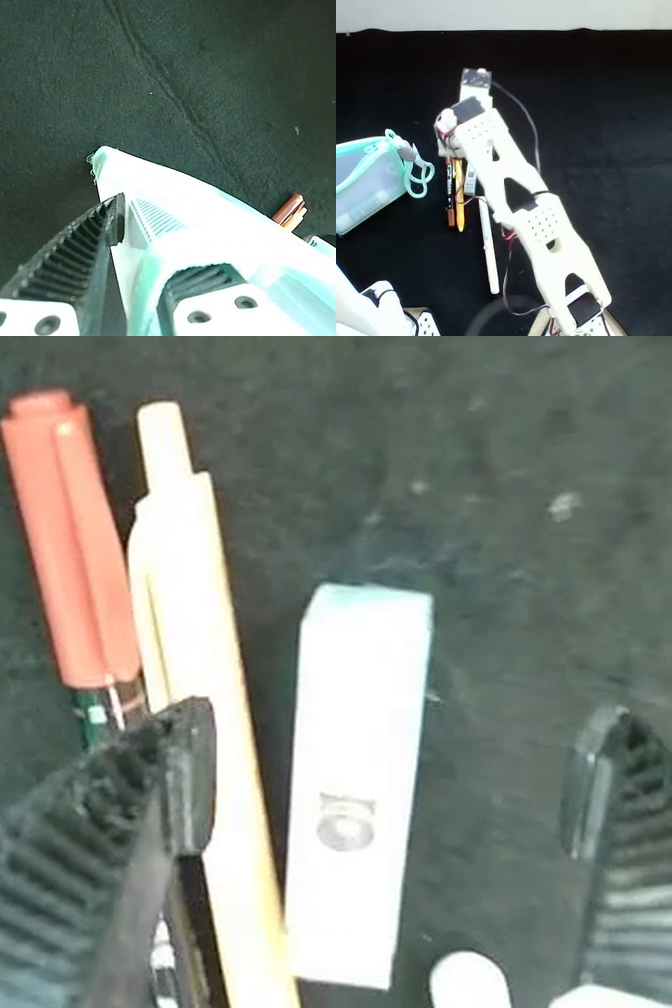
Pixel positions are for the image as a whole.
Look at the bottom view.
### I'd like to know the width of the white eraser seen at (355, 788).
1.8 centimeters

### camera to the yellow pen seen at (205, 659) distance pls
14.1 centimeters

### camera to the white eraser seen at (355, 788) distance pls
14.9 centimeters

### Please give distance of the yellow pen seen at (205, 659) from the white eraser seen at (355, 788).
3.2 centimeters

